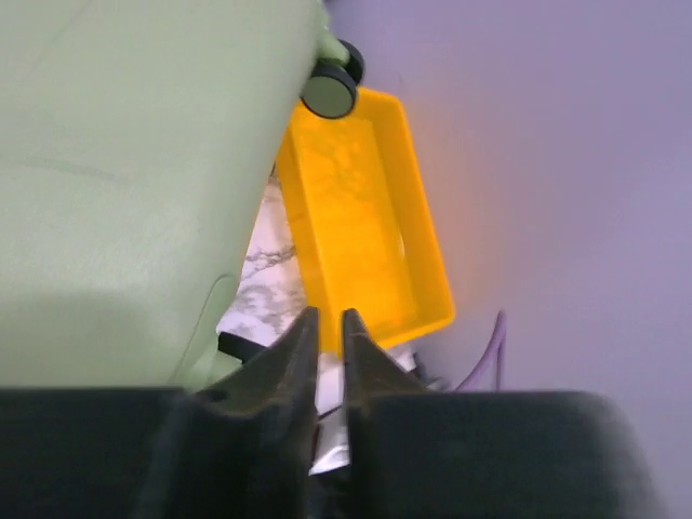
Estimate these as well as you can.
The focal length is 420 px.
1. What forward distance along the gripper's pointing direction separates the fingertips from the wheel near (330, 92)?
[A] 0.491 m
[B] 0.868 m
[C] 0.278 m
C
